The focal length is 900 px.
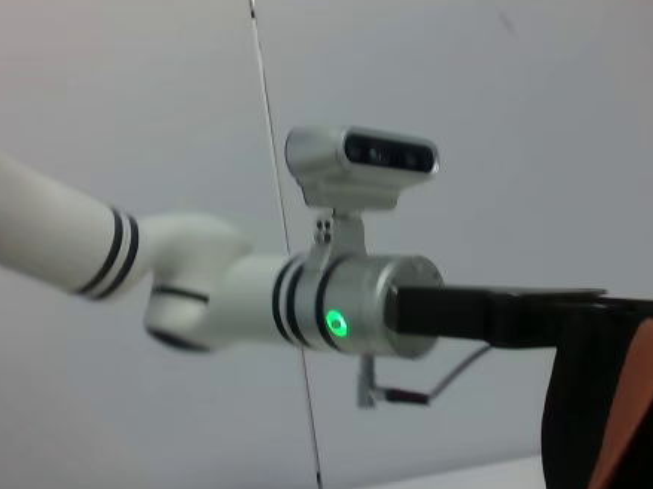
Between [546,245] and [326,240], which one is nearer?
[326,240]

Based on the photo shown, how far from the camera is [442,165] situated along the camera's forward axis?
85.4cm

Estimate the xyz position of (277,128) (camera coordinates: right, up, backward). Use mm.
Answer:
(-45, 106, -832)

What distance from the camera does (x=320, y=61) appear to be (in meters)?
0.836

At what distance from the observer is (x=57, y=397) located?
81.0 cm

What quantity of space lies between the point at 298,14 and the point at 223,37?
7.1cm

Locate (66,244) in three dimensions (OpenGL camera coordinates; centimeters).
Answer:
(-14.2, 0.0, -50.2)

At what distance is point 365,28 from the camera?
2.759 ft

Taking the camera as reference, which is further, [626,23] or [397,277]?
[626,23]

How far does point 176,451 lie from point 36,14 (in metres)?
0.405

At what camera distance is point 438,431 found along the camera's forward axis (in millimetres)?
858

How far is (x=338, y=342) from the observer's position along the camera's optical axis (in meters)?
0.490

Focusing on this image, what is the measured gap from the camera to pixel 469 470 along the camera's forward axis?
33.04 inches

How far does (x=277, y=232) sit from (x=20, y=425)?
0.928 ft

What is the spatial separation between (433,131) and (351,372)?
0.791 feet

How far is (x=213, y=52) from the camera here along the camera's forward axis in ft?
2.700

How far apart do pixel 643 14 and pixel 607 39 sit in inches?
1.74

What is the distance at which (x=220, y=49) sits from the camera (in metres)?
0.824

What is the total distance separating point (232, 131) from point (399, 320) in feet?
1.353

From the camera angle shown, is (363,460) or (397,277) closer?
(397,277)

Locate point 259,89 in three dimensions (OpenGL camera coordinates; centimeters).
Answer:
(-6.1, 14.1, -82.9)
